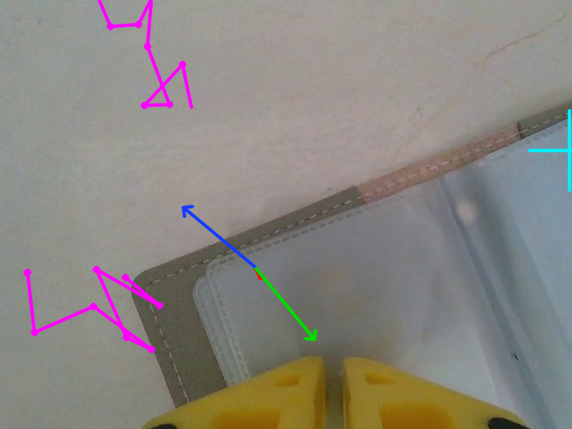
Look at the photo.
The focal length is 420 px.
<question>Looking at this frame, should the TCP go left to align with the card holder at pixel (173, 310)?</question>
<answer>Yep</answer>
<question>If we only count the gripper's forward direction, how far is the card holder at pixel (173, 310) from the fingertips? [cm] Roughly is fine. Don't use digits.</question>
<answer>One centimetre</answer>
